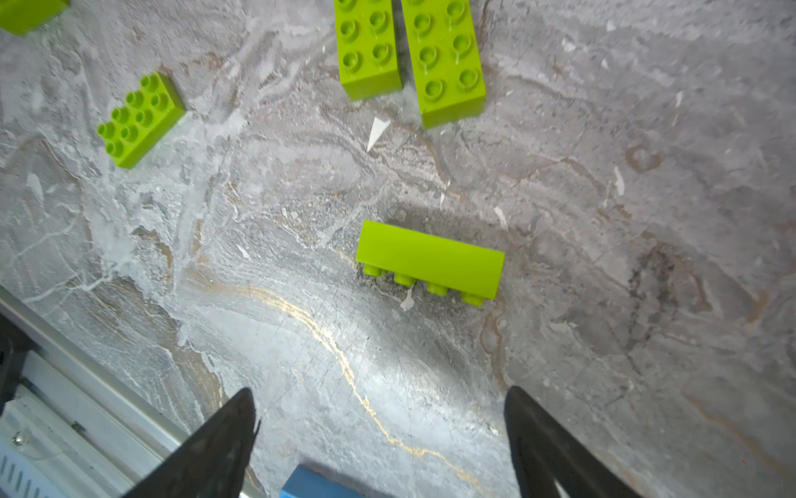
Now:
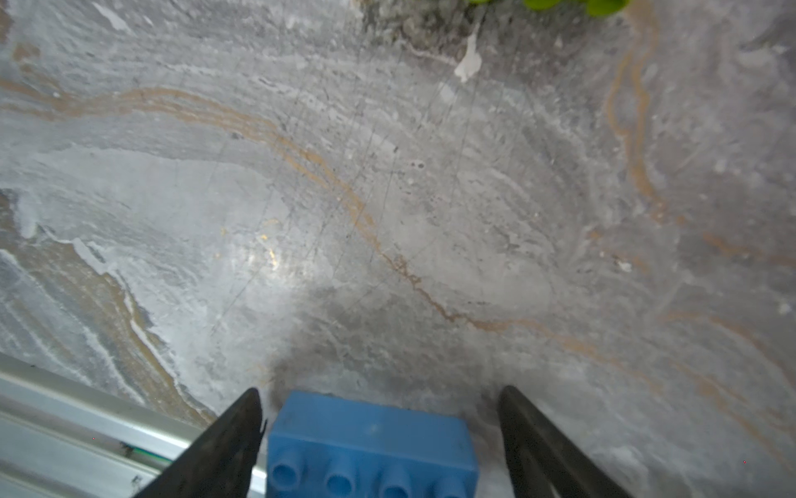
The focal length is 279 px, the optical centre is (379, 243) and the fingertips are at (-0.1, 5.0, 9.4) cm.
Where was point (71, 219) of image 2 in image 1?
[203, 341]
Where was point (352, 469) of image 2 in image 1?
out of view
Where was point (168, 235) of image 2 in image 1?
[248, 359]
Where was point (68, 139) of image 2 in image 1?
[211, 302]
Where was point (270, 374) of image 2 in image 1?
[287, 452]
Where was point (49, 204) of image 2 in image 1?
[195, 331]
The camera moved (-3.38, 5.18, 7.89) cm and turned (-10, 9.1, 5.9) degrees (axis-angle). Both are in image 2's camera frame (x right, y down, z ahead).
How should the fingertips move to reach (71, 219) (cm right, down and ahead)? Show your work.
Same point in image 1: (203, 341)
Lens distortion: small, but non-square pixels can throw off triangulation
Depth by eye ≈ 9.9 cm
Right of the camera = (x - centre x) * depth / focal length = (71 - 379) * 9.9 / 279 = -10.9 cm
Down from the camera = (y - centre y) * depth / focal length = (219 - 243) * 9.9 / 279 = -0.9 cm
From the fingertips = (right, down, depth) - fingertips = (-10.9, -0.9, 9.9) - (-0.1, 5.0, 9.4) = (-10.8, -5.9, 0.5) cm
Between the fingers? no
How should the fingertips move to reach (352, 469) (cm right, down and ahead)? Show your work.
Same point in image 1: out of view, so can't triangulate
Depth by eye ≈ 8.1 cm
Right of the camera ≈ -0.8 cm
Down from the camera ≈ 6.1 cm
From the fingertips = (right, down, depth) - fingertips = (-0.8, 6.1, 8.1) - (-0.1, 5.0, 9.4) = (-0.7, 1.1, -1.3) cm
Between the fingers? yes
